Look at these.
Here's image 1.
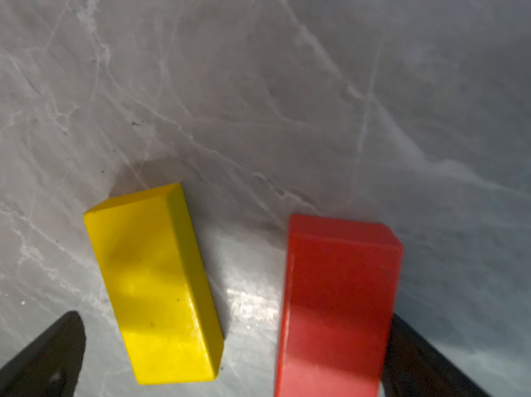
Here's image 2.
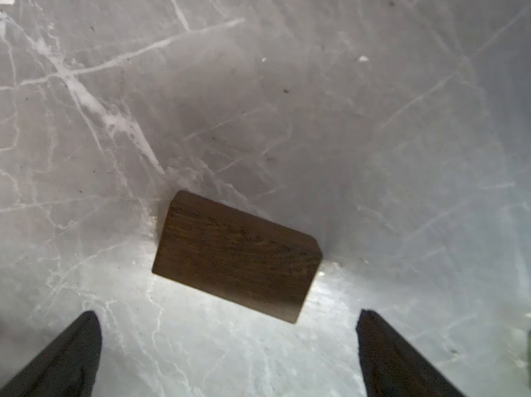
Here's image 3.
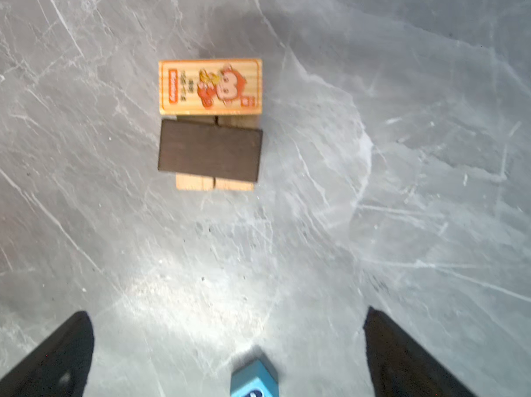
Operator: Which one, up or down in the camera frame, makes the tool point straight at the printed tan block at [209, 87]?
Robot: up
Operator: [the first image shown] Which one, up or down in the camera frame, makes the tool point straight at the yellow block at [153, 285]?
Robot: up
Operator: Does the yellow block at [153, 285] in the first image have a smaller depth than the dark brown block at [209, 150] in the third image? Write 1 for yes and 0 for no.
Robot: 1
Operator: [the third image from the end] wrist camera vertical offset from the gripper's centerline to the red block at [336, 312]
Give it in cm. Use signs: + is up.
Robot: 1.4
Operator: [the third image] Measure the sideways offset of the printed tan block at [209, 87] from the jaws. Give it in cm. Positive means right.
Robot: -0.9
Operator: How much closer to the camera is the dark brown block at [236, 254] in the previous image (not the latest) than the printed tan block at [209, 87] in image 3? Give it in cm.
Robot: 5.8
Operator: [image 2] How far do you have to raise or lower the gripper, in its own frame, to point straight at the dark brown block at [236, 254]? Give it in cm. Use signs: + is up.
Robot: 0.8
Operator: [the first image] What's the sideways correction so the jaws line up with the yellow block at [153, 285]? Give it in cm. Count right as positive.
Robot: -2.3
